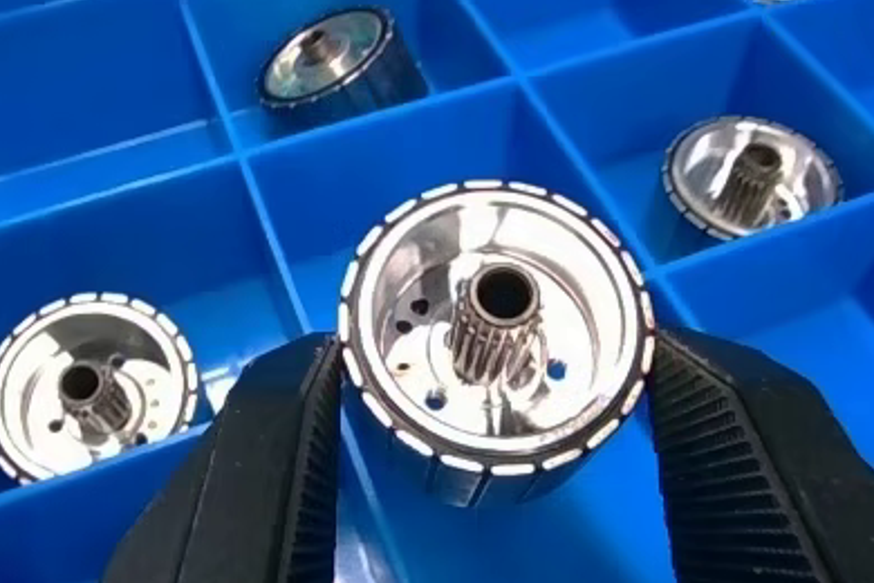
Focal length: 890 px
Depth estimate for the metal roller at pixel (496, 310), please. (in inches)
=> Roughly 4.1 in.
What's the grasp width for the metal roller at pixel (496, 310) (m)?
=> Roughly 0.037 m.
